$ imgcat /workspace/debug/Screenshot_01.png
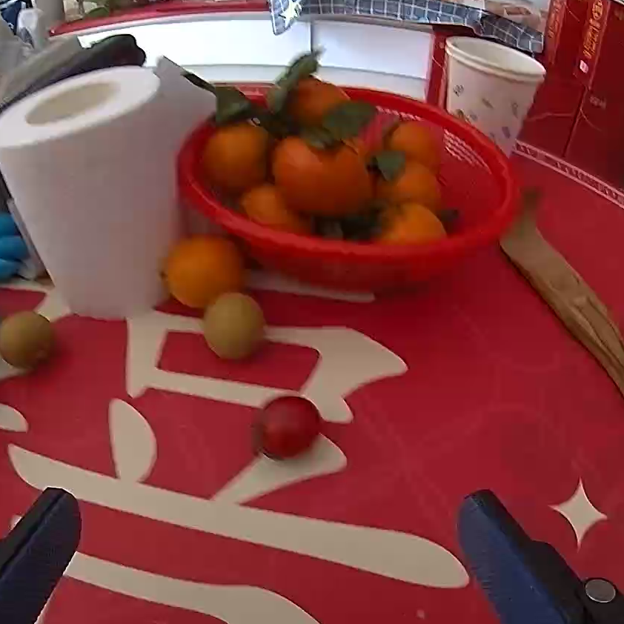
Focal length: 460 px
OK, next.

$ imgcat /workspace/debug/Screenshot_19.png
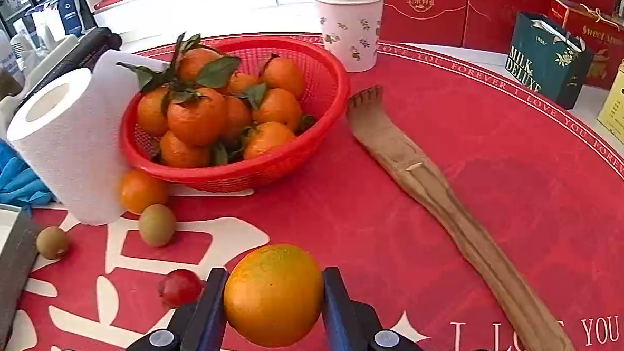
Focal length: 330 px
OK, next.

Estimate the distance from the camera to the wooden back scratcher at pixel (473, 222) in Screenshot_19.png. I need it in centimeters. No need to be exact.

~17cm

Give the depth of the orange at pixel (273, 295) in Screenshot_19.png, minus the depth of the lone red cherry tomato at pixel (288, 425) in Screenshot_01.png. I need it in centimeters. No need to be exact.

-6cm

